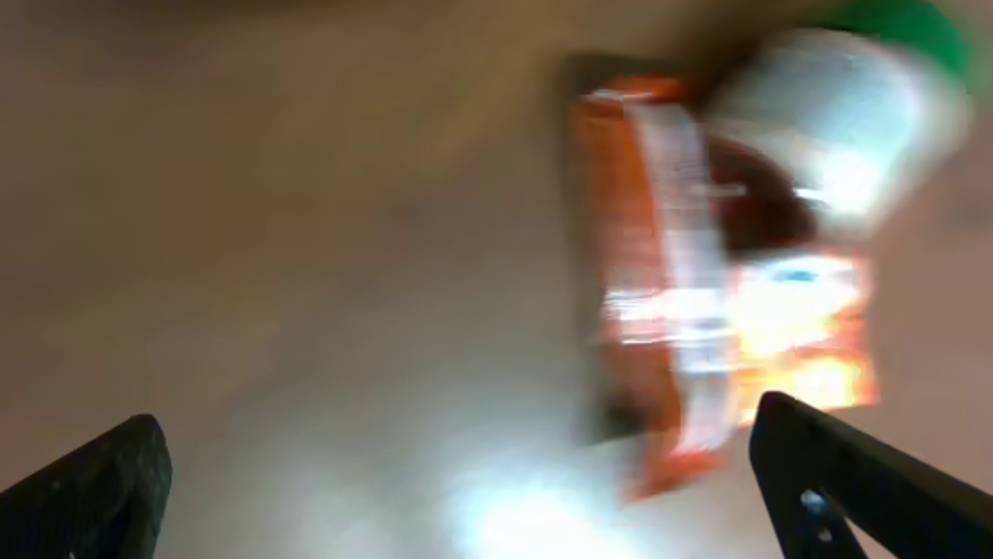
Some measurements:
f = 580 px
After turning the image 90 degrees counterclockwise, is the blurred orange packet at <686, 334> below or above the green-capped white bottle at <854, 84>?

below

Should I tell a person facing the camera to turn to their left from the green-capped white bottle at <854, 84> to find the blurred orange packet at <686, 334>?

no

